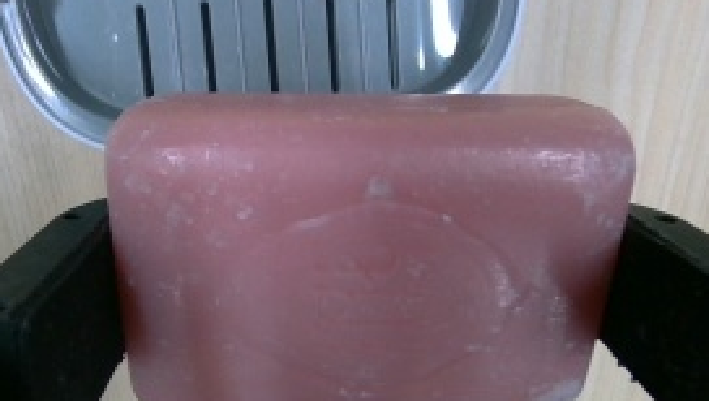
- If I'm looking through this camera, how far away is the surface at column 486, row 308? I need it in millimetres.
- 80 millimetres.
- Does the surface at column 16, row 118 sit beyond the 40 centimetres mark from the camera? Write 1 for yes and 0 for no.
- 0
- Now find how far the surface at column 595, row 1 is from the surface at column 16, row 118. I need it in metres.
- 0.202 metres.
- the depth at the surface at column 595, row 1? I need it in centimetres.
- 20.4 centimetres.
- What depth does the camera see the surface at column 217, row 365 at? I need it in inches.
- 3.1 inches.
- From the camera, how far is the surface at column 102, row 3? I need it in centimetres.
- 16.6 centimetres.
